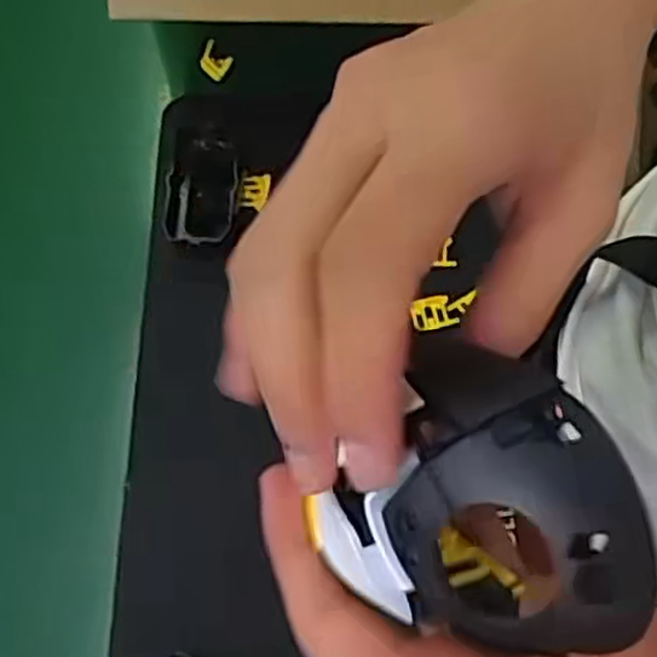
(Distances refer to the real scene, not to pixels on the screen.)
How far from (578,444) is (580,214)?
0.07 meters

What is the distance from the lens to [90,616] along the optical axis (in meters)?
0.75

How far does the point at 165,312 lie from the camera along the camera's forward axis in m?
0.71

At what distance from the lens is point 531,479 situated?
6.50 inches

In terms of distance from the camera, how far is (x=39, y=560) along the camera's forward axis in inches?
29.55

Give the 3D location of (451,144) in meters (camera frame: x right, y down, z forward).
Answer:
(0.028, -0.041, 0.183)

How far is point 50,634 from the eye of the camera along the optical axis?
0.74 metres

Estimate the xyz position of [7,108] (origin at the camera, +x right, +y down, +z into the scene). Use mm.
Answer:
(-333, -235, 929)

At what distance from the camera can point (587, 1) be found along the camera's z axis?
9.91 inches

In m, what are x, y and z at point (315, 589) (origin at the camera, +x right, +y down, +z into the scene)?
(-0.002, 0.069, 0.226)

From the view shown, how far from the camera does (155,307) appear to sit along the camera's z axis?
2.320 feet

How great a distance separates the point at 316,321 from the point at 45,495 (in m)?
0.64

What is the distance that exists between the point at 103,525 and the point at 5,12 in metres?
0.53

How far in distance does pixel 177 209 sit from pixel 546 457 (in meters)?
0.57

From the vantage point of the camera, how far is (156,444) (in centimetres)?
72.8

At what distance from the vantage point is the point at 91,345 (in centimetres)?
83.0
